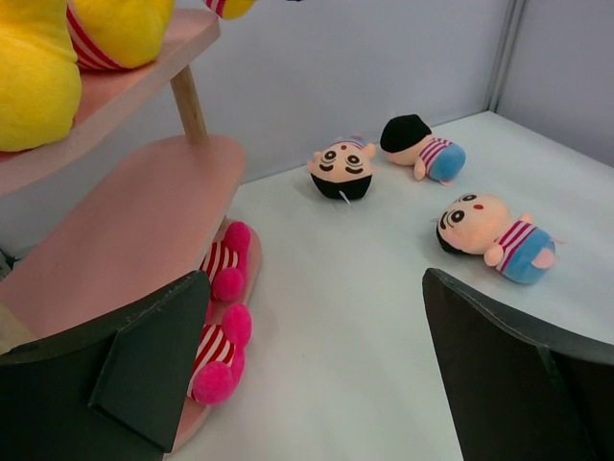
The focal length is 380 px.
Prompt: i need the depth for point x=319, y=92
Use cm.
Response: 78.1

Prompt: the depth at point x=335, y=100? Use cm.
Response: 80.7

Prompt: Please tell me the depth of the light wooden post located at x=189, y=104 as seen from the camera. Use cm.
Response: 50.0

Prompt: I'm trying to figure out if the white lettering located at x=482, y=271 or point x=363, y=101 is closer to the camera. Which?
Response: not in this picture

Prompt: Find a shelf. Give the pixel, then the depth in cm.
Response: x=125, y=221, 40.7 cm

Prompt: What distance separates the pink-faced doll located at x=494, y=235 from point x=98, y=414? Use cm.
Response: 55.8

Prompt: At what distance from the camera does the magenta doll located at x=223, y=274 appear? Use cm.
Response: 48.1

